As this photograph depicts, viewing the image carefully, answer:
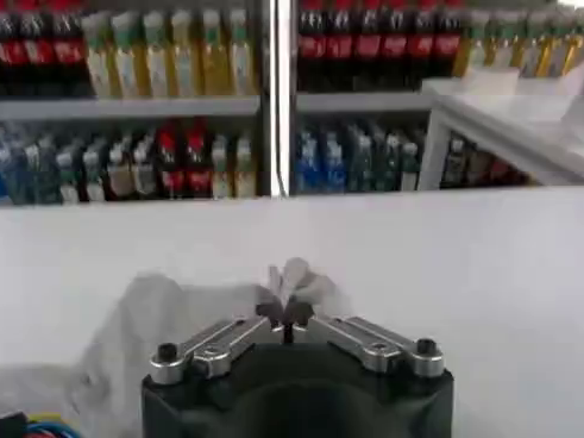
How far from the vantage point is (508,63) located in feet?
3.539

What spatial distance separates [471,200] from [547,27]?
0.982 m

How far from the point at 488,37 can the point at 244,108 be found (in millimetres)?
663

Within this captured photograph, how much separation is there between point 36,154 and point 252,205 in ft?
3.236

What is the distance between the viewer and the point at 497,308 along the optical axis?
9.37 inches

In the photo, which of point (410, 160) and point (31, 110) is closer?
point (31, 110)

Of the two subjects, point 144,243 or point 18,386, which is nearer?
point 18,386

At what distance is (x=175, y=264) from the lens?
0.268 metres

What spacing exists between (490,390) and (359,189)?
102.6cm

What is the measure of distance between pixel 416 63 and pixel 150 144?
0.781 metres

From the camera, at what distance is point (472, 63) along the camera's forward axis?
107.1 centimetres

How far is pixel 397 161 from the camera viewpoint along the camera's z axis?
45.88 inches

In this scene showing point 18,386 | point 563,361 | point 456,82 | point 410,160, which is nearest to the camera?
point 18,386

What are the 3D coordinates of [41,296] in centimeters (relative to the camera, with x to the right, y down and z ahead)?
(-15.5, 4.8, 23.4)

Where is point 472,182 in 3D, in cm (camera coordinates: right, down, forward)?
(53.6, -10.7, 119.2)

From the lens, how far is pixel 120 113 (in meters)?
1.013

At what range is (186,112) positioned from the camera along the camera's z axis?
1.027 m

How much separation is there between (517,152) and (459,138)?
1.807ft

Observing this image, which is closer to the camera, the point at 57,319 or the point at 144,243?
the point at 57,319

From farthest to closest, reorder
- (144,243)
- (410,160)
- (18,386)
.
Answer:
(410,160), (144,243), (18,386)

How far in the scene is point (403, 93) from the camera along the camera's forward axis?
1.069m

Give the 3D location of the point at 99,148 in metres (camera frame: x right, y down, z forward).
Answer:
(-0.567, -0.208, 1.133)

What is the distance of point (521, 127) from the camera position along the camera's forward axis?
0.591m
